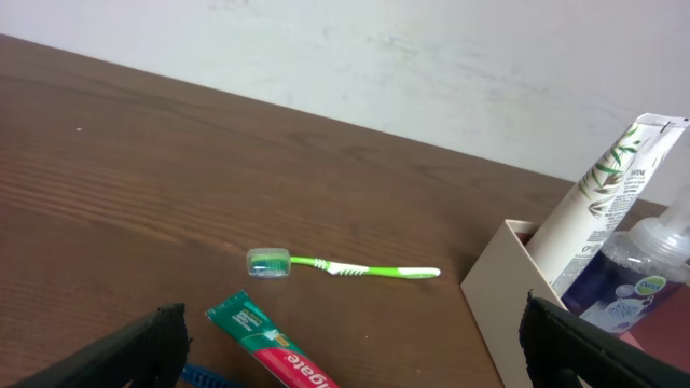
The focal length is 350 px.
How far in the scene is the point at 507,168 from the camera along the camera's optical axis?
25.45 inches

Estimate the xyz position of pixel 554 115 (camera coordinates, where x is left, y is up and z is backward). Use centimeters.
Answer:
(-35.9, 13.8, -60.4)

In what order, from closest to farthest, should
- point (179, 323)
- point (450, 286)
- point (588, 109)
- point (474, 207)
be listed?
1. point (179, 323)
2. point (450, 286)
3. point (474, 207)
4. point (588, 109)

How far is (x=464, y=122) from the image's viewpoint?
0.61 m

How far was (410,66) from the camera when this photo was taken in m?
0.56

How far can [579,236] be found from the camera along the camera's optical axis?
0.27m

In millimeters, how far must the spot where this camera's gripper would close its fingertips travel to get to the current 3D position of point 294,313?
204

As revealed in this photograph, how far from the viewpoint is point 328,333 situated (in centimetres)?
27.7

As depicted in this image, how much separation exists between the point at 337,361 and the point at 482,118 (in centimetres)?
49.6

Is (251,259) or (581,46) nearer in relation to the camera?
(251,259)

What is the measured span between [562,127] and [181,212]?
623mm

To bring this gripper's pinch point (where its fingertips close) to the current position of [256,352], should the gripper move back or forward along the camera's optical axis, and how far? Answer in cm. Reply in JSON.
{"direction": "forward", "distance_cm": 14.3}

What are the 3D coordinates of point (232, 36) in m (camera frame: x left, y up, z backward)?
(0.179, 0.245, -0.536)

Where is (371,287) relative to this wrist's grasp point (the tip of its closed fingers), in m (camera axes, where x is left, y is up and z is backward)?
(-0.023, -0.053, -0.234)

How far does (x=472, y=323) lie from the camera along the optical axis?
1.067ft

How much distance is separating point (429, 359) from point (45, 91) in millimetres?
556

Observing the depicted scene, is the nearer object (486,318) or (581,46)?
(486,318)

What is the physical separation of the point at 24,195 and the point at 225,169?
18.1 cm

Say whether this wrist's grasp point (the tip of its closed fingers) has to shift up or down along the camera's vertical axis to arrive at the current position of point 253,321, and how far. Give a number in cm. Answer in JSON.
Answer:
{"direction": "down", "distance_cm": 5.9}

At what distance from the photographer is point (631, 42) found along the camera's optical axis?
21.01 inches

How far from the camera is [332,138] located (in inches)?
21.87

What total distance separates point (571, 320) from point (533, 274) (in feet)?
0.69

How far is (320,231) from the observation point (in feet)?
1.23

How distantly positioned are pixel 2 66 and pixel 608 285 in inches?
29.73

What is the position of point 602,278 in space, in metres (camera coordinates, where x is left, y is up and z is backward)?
(-0.224, -0.074, -0.306)

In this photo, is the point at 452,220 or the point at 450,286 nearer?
the point at 450,286

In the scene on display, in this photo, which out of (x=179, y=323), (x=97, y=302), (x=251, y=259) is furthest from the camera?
(x=251, y=259)
